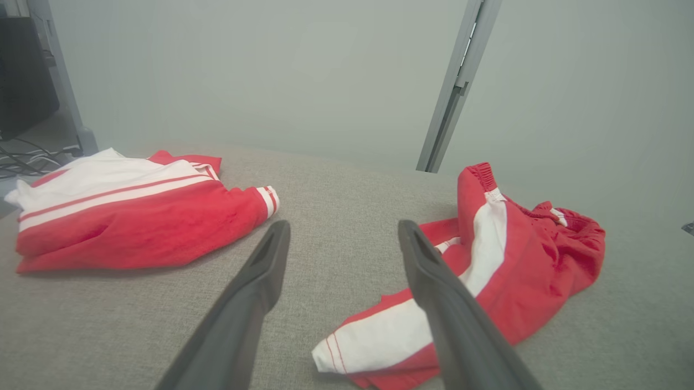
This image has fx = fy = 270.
the surface at (72, 307) depth (from camera): 181 millimeters
est. distance the surface at (70, 253) to the surface at (70, 309): 40 millimeters
farther from camera (the surface at (265, 255) vs the surface at (128, 310)): the surface at (128, 310)
the surface at (70, 253) z distance from camera: 189 millimeters
the surface at (70, 309) z distance from camera: 180 millimeters
